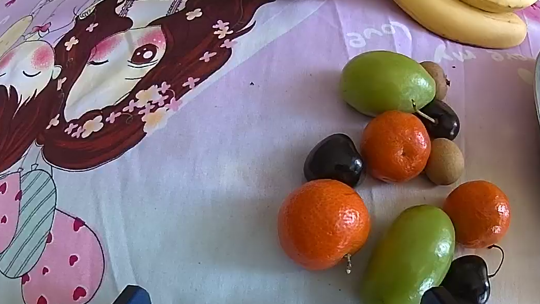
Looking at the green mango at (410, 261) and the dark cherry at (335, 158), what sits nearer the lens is the green mango.
